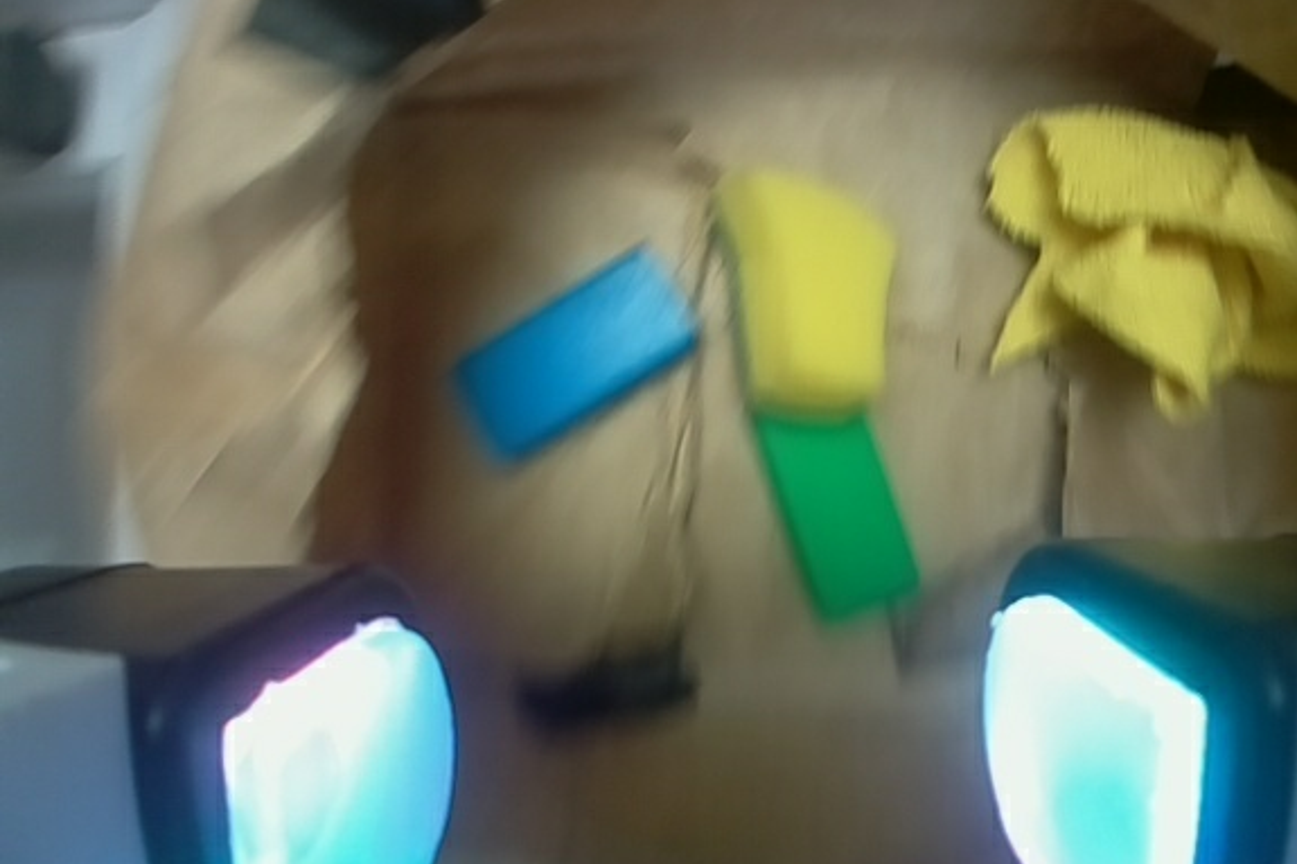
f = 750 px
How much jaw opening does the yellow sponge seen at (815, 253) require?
35 mm.

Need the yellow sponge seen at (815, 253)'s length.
57 mm.

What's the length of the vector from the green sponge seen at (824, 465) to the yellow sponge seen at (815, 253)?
55 mm.

